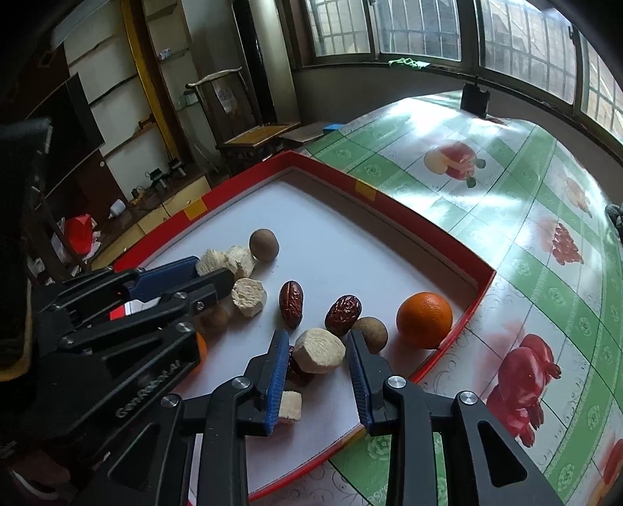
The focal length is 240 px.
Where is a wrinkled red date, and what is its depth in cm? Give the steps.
Location: (291, 294)
Opposite edges: (291, 280), (291, 328)
Span in the image = 328 − 280 = 48 px
True span ≈ 3.2 cm
Depth = focal length × true span / span in the image = 240 × 3.2 / 48 = 16.0 cm
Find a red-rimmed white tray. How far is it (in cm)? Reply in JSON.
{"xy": [347, 238], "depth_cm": 20.4}
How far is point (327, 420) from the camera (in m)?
0.12
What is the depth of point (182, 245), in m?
0.24
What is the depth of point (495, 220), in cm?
20.3
